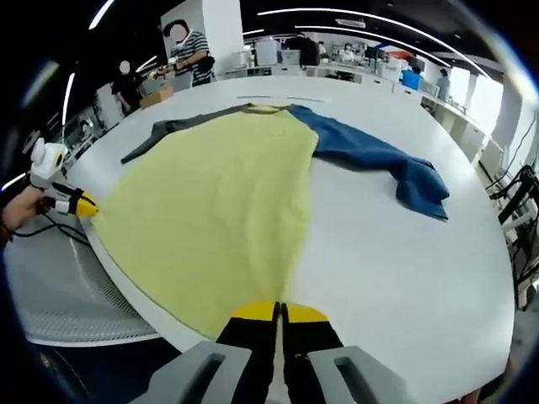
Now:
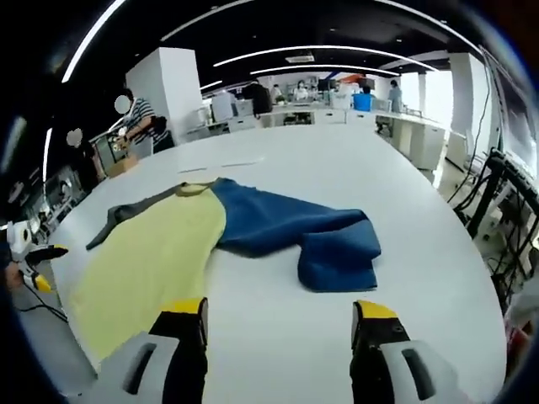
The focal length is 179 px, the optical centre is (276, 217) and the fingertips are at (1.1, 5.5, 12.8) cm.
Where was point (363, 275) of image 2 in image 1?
[438, 207]
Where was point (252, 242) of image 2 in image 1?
[354, 156]
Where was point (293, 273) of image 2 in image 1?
[392, 190]
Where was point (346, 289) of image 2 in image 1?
[430, 215]
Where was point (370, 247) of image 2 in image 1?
[444, 189]
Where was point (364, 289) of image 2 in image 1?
[439, 218]
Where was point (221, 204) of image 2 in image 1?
[304, 124]
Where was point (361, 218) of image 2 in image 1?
[431, 167]
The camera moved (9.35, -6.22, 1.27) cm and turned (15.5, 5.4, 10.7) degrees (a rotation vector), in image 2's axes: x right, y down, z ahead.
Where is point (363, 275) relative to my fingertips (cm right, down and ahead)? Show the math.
Same point in image 1: (438, 207)
Lens distortion: too large to triangulate
Depth ≈ 15.6 cm
Right of the camera ≈ 8.6 cm
Down from the camera ≈ 5.7 cm
From the fingertips = (right, down, depth) − fingertips = (8.6, 5.7, 15.6) − (1.1, 5.5, 12.8) = (7.5, 0.2, 2.8) cm
Is that point where the fingertips would close? no
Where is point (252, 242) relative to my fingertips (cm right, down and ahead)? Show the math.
Same point in image 1: (354, 156)
Lens distortion: too large to triangulate
Depth ≈ 20.8 cm
Right of the camera = (x − centre x) × depth ÷ focal length = (252 − 276) × 20.8 ÷ 179 = -2.8 cm
Down from the camera = (y − centre y) × depth ÷ focal length = (242 − 217) × 20.8 ÷ 179 = 2.9 cm
From the fingertips = (right, down, depth) − fingertips = (-2.8, 2.9, 20.8) − (1.1, 5.5, 12.8) = (-3.9, -2.6, 8.0) cm
Is that point where the fingertips would close? no
